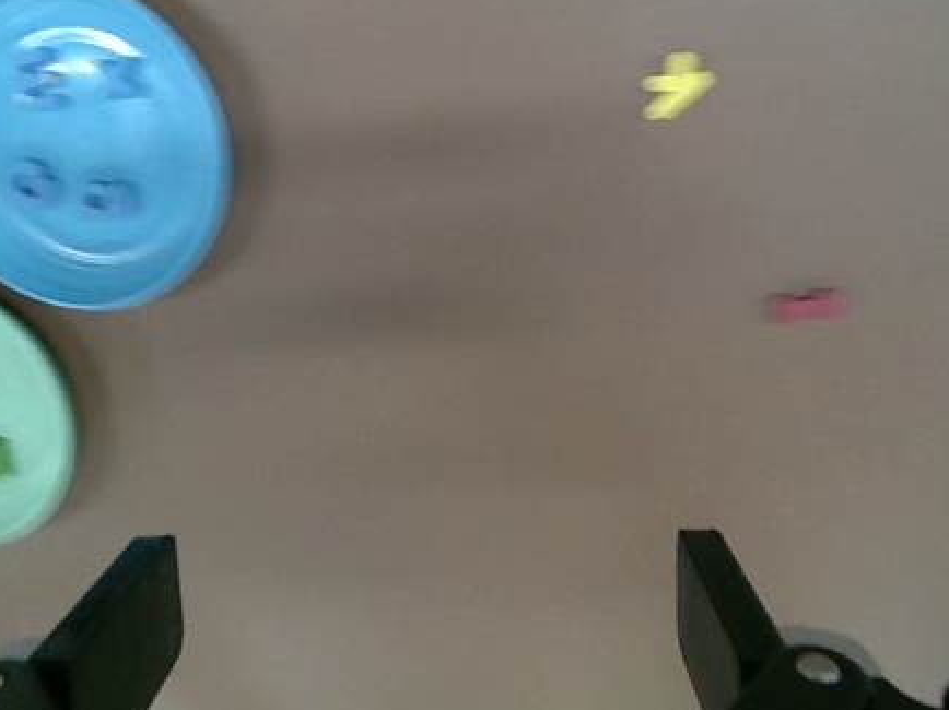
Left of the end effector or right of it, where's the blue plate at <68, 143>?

left

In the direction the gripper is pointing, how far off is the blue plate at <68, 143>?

35.9 centimeters

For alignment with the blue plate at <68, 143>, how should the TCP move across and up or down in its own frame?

left: 23.7 centimeters and up: 7.7 centimeters

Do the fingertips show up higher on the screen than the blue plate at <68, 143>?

no

